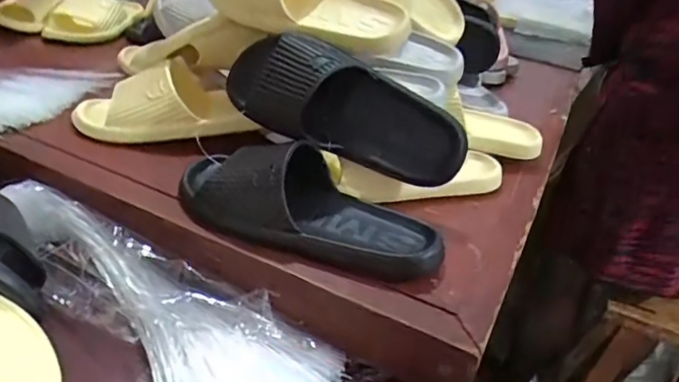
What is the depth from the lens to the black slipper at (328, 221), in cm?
51.4
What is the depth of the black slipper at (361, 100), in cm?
56.6
